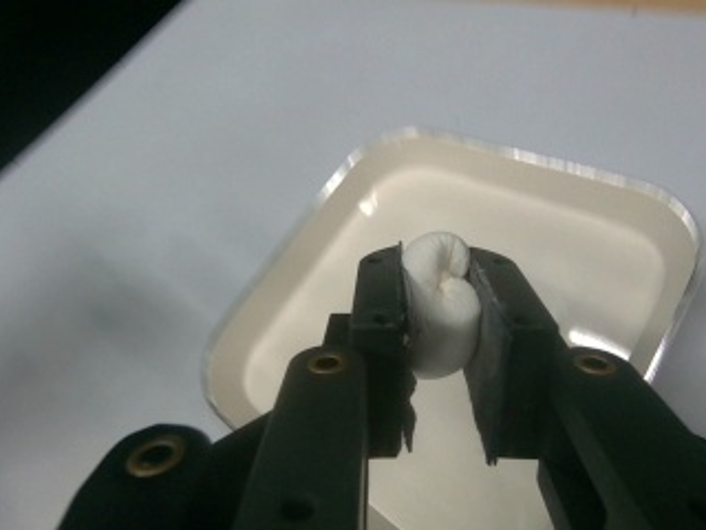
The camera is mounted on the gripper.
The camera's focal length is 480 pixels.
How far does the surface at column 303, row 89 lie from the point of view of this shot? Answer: 12.3 inches
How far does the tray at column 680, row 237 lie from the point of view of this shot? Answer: 6.0 inches
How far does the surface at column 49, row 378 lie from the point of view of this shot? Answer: 10.4 inches
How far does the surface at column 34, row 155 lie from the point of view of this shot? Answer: 16.4 inches
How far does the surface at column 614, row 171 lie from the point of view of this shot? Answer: 7.5 inches
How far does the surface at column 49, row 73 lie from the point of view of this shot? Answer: 21.9 inches
